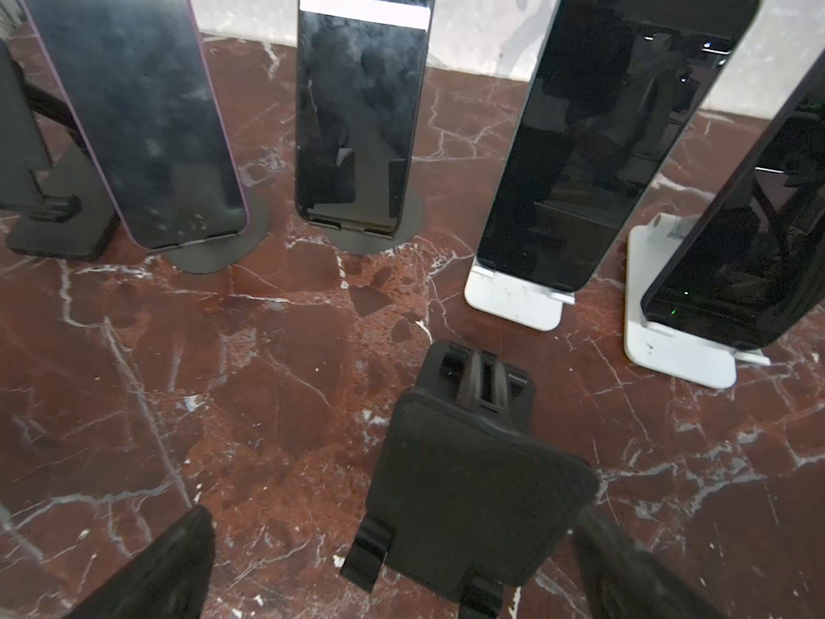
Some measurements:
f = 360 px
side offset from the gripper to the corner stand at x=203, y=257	left 14 cm
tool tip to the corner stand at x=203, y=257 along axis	20 cm
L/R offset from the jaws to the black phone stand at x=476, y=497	right 3 cm
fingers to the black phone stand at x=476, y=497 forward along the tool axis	2 cm
